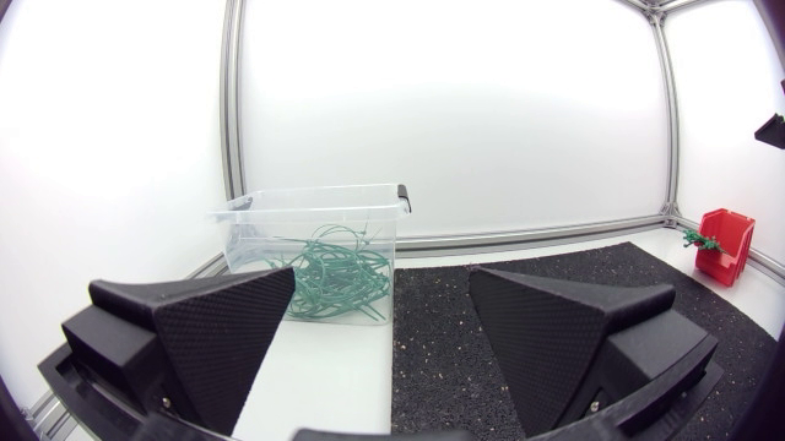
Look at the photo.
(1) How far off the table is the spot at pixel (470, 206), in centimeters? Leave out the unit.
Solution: 9.5
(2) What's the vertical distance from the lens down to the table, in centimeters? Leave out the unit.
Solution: 24.2
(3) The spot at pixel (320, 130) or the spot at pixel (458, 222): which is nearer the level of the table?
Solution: spot at pixel (458, 222)
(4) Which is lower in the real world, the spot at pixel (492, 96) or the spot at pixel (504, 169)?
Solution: spot at pixel (504, 169)
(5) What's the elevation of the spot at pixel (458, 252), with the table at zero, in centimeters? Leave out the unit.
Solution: 0.0
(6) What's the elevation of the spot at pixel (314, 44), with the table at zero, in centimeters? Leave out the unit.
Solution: 49.4
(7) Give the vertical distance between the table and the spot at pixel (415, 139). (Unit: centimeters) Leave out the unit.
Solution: 25.3
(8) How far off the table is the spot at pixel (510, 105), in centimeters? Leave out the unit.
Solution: 33.0
